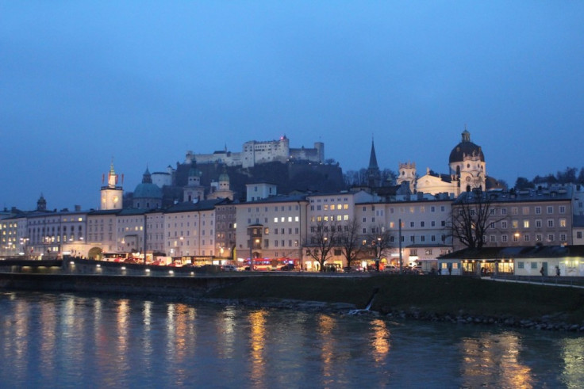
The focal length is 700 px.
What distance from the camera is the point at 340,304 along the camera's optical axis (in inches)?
2291

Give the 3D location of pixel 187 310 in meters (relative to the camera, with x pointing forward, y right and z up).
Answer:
(61.38, -9.13, -10.14)

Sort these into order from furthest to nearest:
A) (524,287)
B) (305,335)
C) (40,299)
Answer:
1. (40,299)
2. (524,287)
3. (305,335)

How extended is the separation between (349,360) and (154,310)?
1191 inches

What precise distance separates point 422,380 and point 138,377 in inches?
488

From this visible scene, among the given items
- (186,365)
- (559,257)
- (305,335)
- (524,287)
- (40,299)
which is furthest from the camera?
(40,299)

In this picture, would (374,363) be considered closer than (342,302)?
Yes

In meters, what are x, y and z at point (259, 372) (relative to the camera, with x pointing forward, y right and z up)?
(31.89, -1.50, -8.12)

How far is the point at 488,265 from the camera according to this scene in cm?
6706

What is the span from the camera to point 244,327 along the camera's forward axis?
4734cm

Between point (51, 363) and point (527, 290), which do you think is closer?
point (51, 363)

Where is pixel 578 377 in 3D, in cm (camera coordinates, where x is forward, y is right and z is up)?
(3047, 1246, -796)

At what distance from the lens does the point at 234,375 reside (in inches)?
1239

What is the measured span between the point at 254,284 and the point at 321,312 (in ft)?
50.0

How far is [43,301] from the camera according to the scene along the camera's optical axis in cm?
7131

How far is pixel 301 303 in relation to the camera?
201ft

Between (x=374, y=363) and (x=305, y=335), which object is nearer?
(x=374, y=363)

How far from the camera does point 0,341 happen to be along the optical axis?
4159cm

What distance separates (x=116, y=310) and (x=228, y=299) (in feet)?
39.4

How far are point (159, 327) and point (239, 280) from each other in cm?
2737

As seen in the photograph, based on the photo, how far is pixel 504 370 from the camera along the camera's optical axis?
31906mm

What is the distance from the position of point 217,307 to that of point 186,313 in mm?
4997

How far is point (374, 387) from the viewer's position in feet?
94.4
